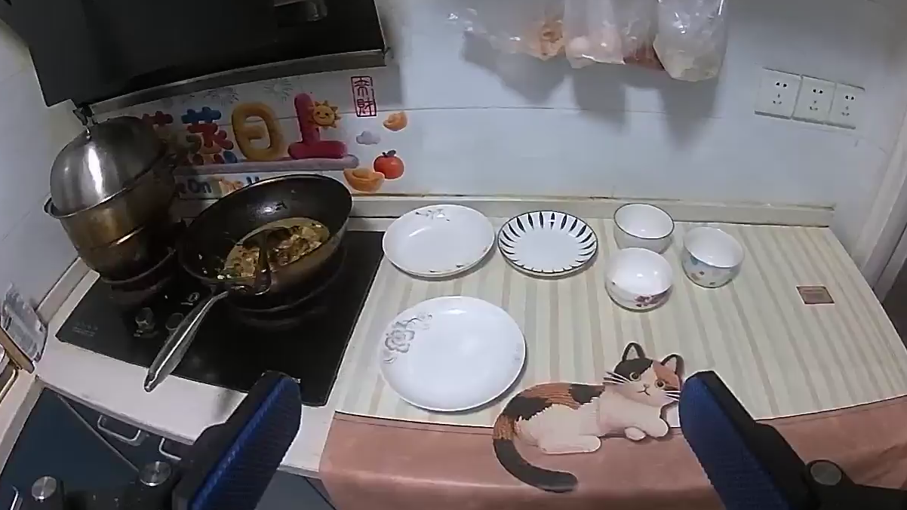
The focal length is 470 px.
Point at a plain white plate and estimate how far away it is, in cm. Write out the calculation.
Position in the image: (436, 238)
Endpoints: (382, 242), (494, 242)
Size in the image = 494 - 382 = 112 px
Physical size ≈ 20.2 cm
Depth = focal length × physical size / size in the image = 470 × 20.2 / 112 = 84.8 cm
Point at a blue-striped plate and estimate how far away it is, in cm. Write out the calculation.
Position in the image: (548, 244)
Endpoints: (498, 244), (598, 244)
Size in the image = 598 - 498 = 100 px
Physical size ≈ 17.8 cm
Depth = focal length × physical size / size in the image = 470 × 17.8 / 100 = 83.7 cm
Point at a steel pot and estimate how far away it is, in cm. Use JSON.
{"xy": [106, 195], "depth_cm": 60.9}
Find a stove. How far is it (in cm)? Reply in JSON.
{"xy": [221, 322], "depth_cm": 68.0}
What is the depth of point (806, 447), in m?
0.480
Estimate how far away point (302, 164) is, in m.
0.878
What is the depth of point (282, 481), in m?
0.575
